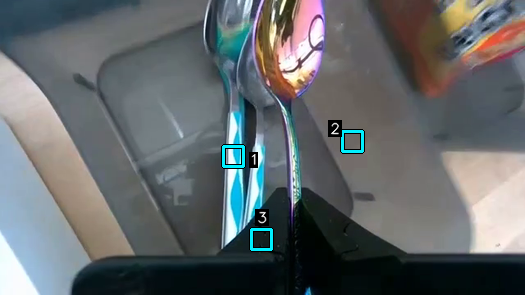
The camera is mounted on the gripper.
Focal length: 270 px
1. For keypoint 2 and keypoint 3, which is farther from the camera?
Keypoint 2.
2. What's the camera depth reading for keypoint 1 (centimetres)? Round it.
About 16 centimeters.
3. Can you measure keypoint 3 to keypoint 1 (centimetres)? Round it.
About 9 centimeters.
